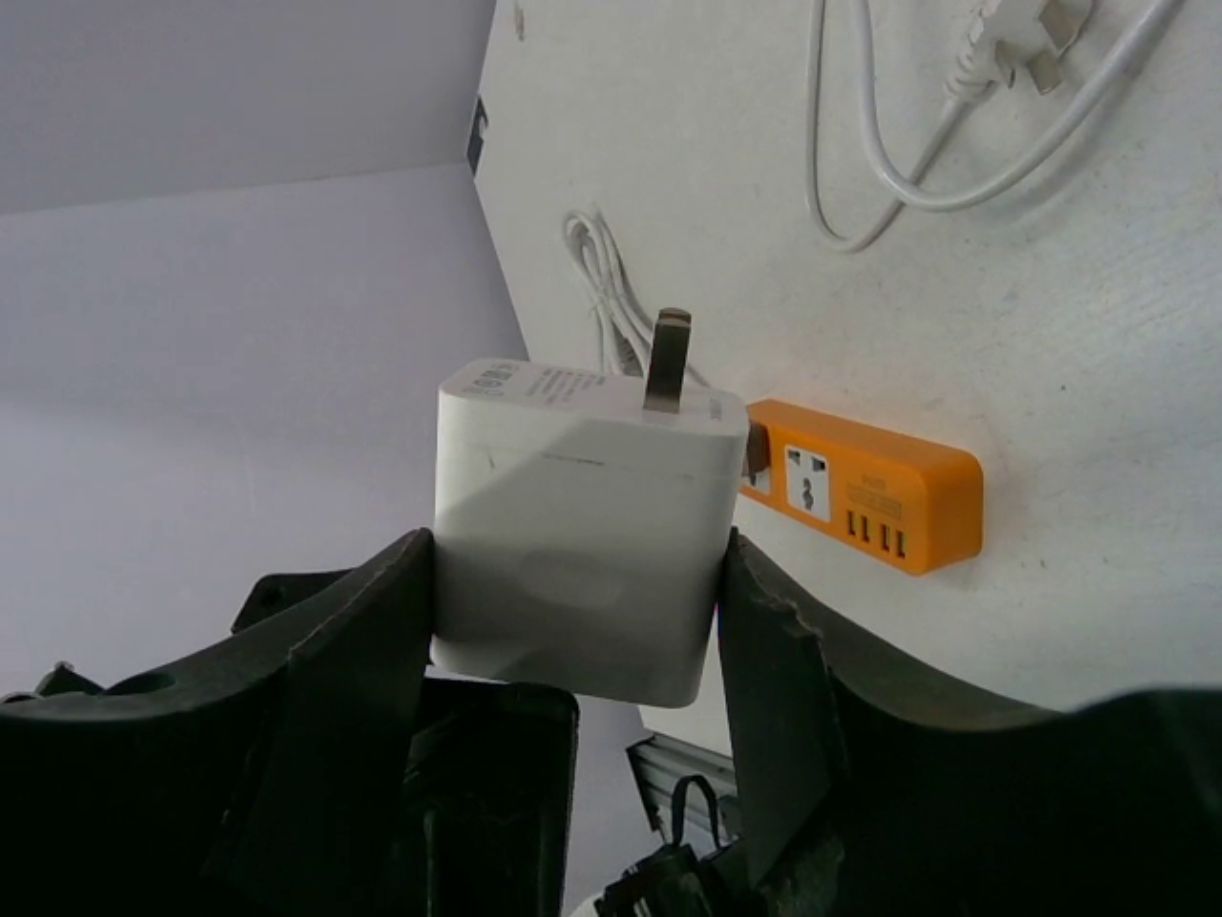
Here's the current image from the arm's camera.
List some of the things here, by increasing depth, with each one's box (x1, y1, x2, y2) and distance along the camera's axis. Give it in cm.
1. white power cable: [806, 0, 970, 254], 27.7 cm
2. orange power strip: [741, 399, 983, 575], 30.8 cm
3. white power cable: [563, 210, 708, 386], 60.3 cm

